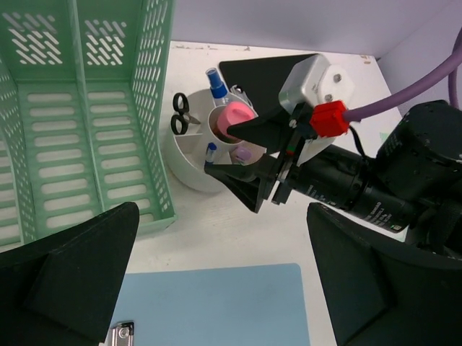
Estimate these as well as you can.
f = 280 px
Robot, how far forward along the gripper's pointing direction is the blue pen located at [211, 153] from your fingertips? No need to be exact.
195 millimetres
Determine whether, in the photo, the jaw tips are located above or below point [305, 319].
above
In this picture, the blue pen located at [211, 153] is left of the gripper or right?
left
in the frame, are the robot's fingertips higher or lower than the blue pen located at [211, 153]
lower
